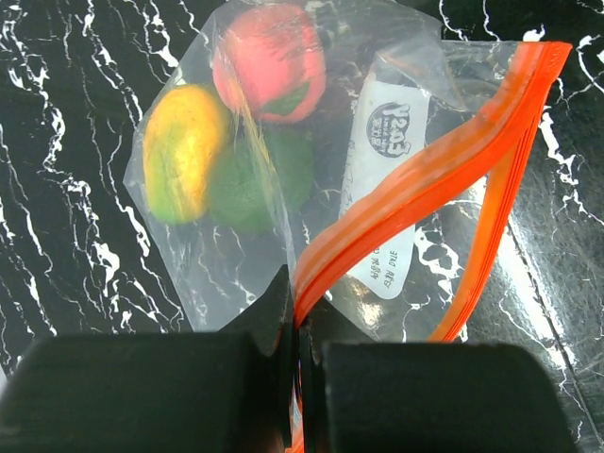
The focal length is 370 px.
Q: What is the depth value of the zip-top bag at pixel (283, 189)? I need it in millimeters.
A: Around 286 millimeters
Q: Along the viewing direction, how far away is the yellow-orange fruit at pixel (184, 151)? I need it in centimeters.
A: Around 28.7 centimeters
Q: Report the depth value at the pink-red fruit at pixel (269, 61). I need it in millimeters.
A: Around 278 millimeters
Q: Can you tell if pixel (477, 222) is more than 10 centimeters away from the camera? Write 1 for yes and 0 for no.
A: 1
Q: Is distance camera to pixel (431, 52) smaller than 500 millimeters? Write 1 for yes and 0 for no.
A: 1
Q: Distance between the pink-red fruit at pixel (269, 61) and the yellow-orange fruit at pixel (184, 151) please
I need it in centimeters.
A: Around 9.5 centimeters
